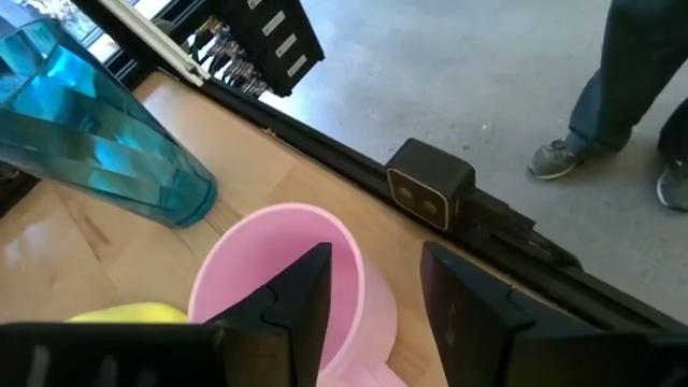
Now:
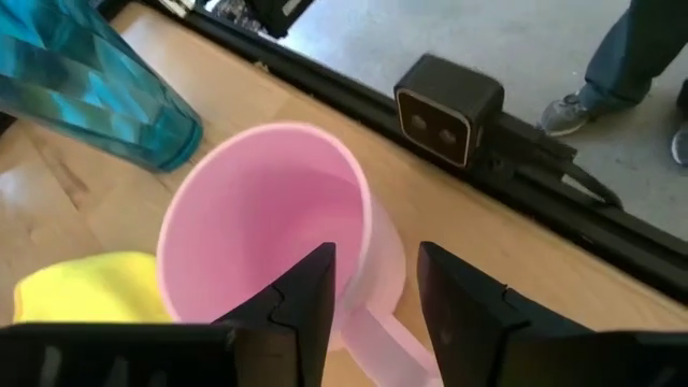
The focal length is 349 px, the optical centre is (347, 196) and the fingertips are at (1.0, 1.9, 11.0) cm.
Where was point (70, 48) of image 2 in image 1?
[98, 127]
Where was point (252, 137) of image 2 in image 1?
[263, 215]
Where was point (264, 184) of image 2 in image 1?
[277, 250]
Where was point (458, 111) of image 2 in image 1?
[436, 190]
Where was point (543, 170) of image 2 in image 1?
[511, 236]
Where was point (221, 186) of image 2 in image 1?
[243, 254]
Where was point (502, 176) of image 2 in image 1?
[479, 237]
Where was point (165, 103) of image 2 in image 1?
[183, 168]
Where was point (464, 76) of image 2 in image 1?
[441, 158]
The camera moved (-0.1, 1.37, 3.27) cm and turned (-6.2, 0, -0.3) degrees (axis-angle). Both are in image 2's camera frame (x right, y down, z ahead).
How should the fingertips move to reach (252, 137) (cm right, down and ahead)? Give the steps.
Match in image 1: (263, 215)
Lens distortion: small
With the camera's turn undone = (263, 215) rotated by (6.2, 0, 0.3) degrees = (263, 177)
Disparity in y = 177 - 137 = 40 px
Pixels from centre = 177 - 196 = -19 px
Depth = (focal length * move down - pixels from centre * move ahead) / disparity = (349 * 1.37 - (-19) * 3.27) / 40 = (478.13 - (-62.13)) / 40 = 540.26 / 40 = 13.5 cm
Right of the camera = (x - centre x) * depth / focal length = (252 - 347) * 13.5 / 349 = -3.7 cm
Down from the camera = (y - centre y) * depth / focal length = (137 - 196) * 13.5 / 349 = -2.3 cm
From the fingertips = (right, down, depth) - fingertips = (-3.7, -2.3, 13.5) - (1.0, 1.9, 11.0) = (-4.7, -4.2, 2.5) cm
Between the fingers? no
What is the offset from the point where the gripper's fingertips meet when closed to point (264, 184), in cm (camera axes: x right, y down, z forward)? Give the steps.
Match in image 1: (277, 250)
Lens distortion: small
With the camera's turn undone = (277, 250) rotated by (6.2, 0, 0.3) degrees = (278, 211)
Disparity in y = 211 - 184 = 27 px
Pixels from centre = 211 - 196 = 15 px
Depth = (focal length * move down - pixels from centre * move ahead) / disparity = (349 * 1.37 - 15 * 3.27) / 27 = (478.13 - 49.05) / 27 = 429.08 / 27 = 15.9 cm
Right of the camera = (x - centre x) * depth / focal length = (264 - 347) * 15.9 / 349 = -3.8 cm
Down from the camera = (y - centre y) * depth / focal length = (184 - 196) * 15.9 / 349 = -0.5 cm
From the fingertips = (right, down, depth) - fingertips = (-3.8, -0.5, 15.9) - (1.0, 1.9, 11.0) = (-4.8, -2.4, 4.9) cm
Between the fingers? no
